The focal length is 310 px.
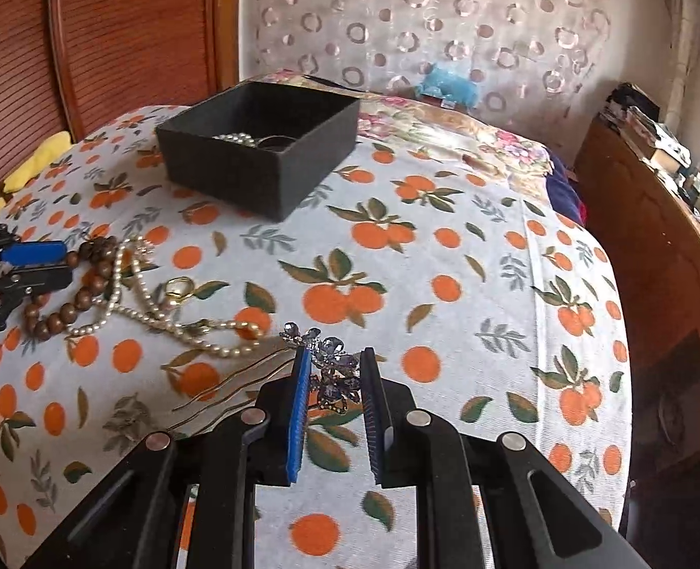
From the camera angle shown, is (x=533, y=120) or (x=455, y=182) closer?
(x=455, y=182)

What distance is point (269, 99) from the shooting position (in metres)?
0.266

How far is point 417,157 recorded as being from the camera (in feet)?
0.944

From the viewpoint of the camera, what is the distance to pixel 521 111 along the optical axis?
4.980 feet

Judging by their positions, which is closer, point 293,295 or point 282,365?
point 282,365

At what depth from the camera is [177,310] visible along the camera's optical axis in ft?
0.532

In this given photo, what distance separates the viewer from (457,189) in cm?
26.7

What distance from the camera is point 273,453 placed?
6.9 centimetres

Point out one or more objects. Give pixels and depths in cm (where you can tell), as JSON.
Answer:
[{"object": "black box", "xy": [261, 152], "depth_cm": 17.2}, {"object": "jewelled hair comb", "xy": [335, 375], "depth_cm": 12.2}, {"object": "wooden headboard", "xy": [124, 25]}, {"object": "wooden cabinet", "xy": [667, 253]}]

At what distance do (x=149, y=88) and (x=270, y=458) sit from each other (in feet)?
4.050

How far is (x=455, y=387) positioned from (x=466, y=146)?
107.5 centimetres

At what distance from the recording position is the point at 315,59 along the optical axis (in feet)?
5.548

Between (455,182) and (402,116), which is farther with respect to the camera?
(402,116)

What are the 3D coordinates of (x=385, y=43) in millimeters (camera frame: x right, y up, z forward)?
(243, 1490, 1509)

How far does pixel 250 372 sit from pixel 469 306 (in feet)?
0.441

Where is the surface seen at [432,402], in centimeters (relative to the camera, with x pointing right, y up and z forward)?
(4.2, -6.0, 14.7)

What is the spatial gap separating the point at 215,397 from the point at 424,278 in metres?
0.141

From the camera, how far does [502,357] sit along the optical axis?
166mm
